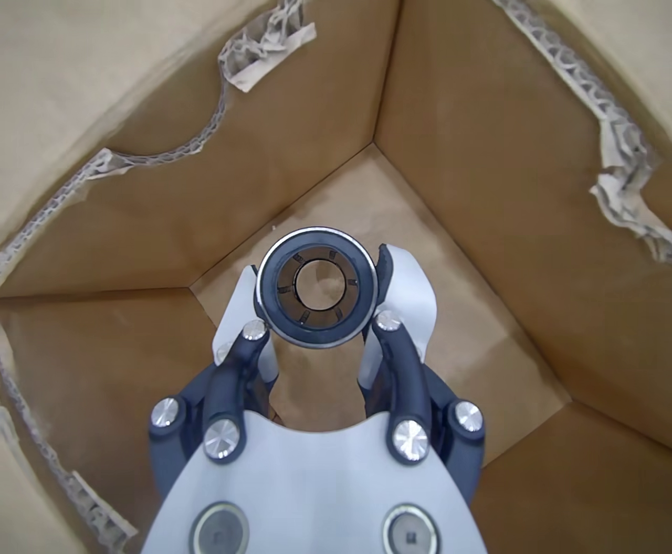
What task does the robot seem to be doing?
It seems to be picking a part out of a container or putting one into it.

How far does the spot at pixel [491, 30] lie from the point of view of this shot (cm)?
7.8

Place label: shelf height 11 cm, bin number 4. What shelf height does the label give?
The label gives a shelf height of 11 cm.

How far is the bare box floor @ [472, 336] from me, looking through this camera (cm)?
20.6

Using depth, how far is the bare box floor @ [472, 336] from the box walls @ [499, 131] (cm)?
16.3

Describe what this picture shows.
A two-fingered gripper holds a round part with a hole through its middle above the inside of a brown cardboard box with torn edges.

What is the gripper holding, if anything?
It is holding a round, ring-shaped part with a metal rim and a dark inner ring.

